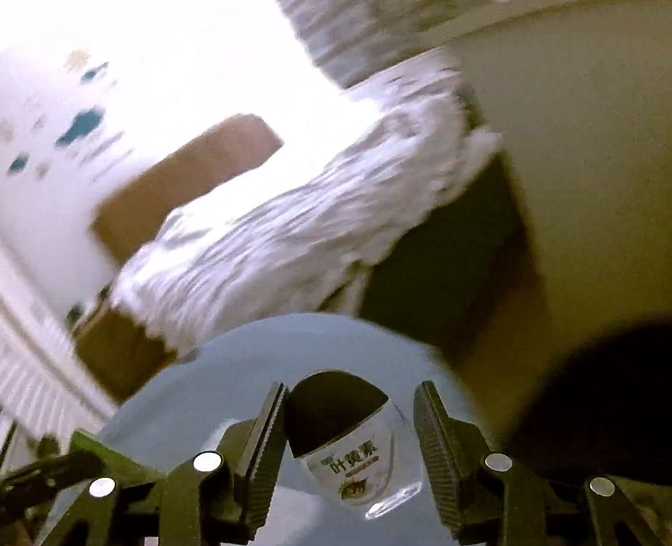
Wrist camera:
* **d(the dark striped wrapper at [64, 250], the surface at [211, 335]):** no dark striped wrapper in view
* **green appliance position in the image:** not in view
* **the surface at [147, 203] z-depth:** 216.7 cm
* **Chinese label position in the image:** [345, 440]
* **the surface at [328, 23] z distance from camera:** 170.8 cm
